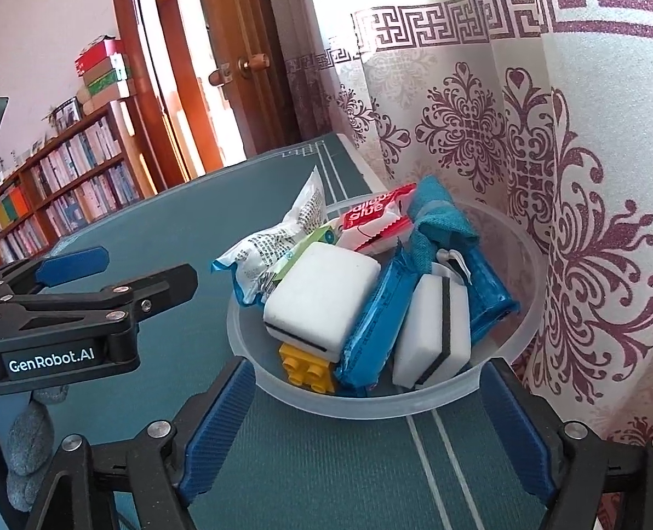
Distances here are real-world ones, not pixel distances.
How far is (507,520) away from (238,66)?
101.6 centimetres

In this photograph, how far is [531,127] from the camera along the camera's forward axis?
6.91 inches

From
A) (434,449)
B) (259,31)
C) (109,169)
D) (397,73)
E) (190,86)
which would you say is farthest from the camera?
(190,86)

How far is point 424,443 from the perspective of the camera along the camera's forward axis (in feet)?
0.515

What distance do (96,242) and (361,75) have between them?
23.67 inches

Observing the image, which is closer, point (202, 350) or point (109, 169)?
point (202, 350)

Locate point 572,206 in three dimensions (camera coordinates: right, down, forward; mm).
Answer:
(84, -21, 93)

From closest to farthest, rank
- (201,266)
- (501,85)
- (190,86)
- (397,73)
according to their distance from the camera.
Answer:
1. (501,85)
2. (397,73)
3. (201,266)
4. (190,86)

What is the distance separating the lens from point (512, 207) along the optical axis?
0.761 feet

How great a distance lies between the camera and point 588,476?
45 mm

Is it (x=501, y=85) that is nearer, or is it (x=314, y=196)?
(x=501, y=85)

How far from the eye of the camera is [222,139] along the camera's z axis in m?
2.827

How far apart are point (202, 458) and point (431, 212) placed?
19.9 cm

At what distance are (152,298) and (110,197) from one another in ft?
5.854

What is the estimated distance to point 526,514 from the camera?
0.105 metres

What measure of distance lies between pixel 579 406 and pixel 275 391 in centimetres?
15.4

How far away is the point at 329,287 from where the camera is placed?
183 millimetres

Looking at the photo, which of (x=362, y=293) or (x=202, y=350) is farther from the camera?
(x=202, y=350)

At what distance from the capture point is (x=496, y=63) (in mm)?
175

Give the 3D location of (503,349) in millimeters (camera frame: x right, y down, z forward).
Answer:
(90, 44, 152)

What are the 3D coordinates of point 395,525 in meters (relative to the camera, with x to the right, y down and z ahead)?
(0.029, 0.127, 0.125)

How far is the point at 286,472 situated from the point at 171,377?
0.134m

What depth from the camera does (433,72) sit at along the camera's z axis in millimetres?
304
